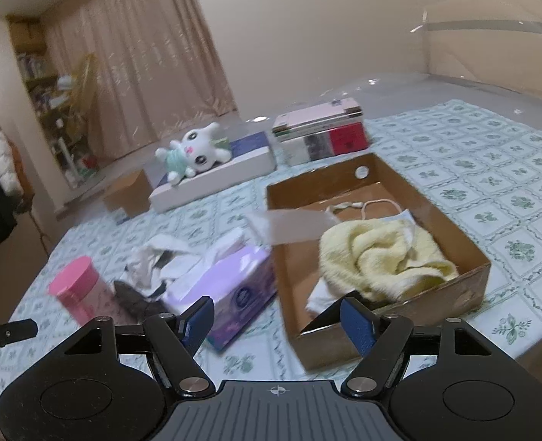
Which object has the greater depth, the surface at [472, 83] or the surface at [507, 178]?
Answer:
The surface at [472, 83]
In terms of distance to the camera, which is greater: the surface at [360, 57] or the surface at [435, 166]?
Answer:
The surface at [360, 57]
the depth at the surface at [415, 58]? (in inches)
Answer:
54.9 inches
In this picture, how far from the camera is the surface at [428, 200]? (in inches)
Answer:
13.1 inches
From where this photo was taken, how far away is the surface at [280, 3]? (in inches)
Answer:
47.9 inches
